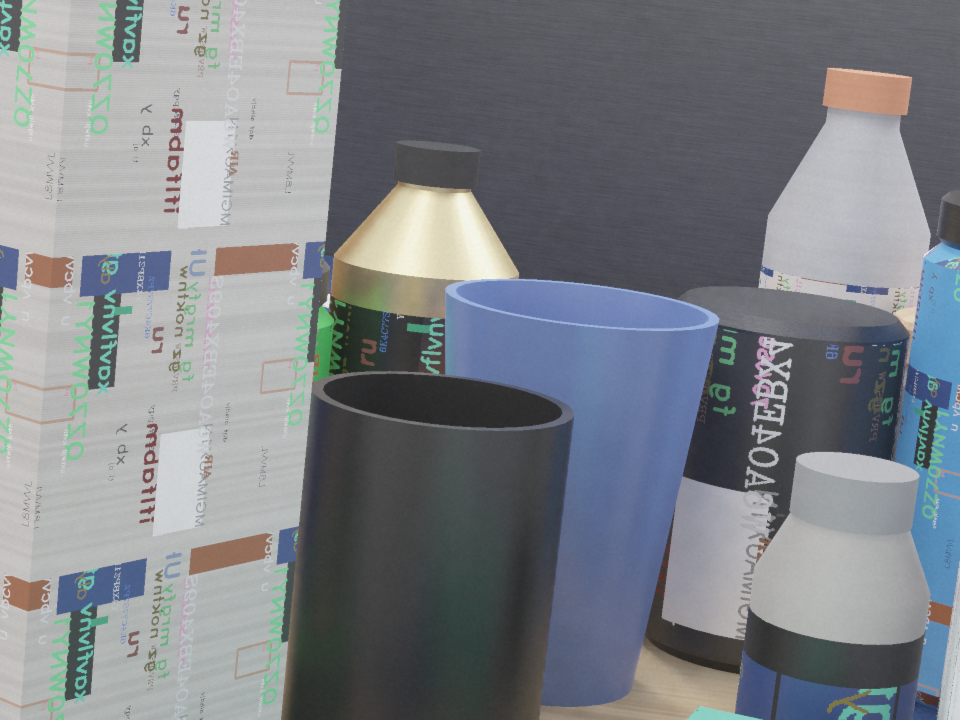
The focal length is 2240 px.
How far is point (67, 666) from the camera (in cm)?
39.4
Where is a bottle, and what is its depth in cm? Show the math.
Position in the image: (838, 598)
Endpoints: (753, 579), (928, 602)
Size in pixels = √((928 − 753)² + (602 − 579)²) = 177 px
Actual size ≈ 4.2 cm
Distance = focal length × actual size / size in pixels = 2240 × 4.2 / 177 = 53.2 cm
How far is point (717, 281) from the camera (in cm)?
138.8
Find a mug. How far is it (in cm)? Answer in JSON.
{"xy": [425, 549], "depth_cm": 53.8}
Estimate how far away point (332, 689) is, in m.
0.55
